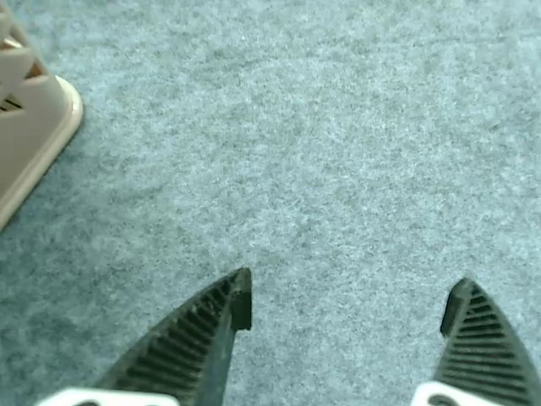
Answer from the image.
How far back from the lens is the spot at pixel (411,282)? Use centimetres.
Roughly 16.8 cm.

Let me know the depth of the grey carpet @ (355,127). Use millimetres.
188 mm, roughly.

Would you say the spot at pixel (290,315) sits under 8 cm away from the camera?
No.

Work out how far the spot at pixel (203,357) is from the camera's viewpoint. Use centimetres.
It's about 8.9 cm away.

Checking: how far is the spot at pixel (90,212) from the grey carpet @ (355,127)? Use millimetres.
Just about 128 mm.

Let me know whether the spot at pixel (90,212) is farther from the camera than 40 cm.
No.

